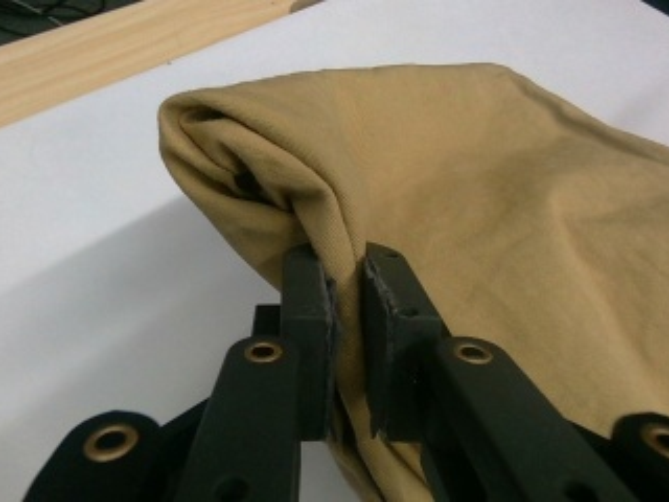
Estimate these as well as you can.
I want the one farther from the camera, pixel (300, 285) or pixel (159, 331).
pixel (159, 331)
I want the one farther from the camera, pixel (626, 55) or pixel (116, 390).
pixel (626, 55)
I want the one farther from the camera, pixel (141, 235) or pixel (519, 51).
pixel (519, 51)
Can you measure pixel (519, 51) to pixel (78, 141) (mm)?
316
